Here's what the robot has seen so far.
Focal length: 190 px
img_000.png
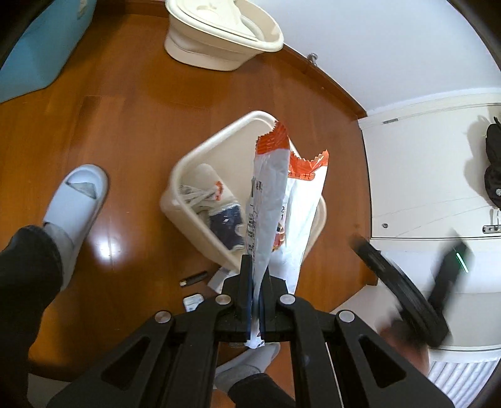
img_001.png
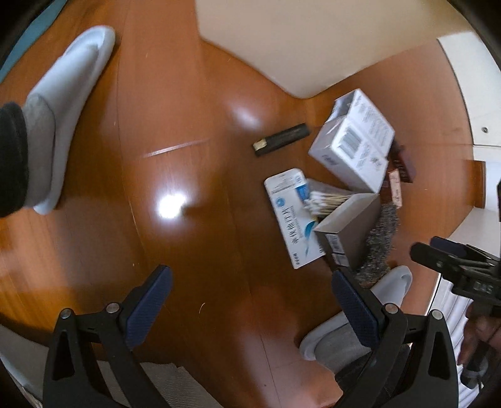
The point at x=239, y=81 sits 26.1 cm from the camera.
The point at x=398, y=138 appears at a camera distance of 34.2 cm.
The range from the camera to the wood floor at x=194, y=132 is 26.4 cm.
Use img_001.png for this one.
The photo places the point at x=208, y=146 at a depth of 26.9 cm.
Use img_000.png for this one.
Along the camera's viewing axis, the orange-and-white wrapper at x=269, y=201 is 8.5 cm out.
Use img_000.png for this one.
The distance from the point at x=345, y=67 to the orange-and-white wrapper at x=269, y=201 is 108.3 cm.
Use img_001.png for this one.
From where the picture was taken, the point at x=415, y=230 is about 36.7 cm away.
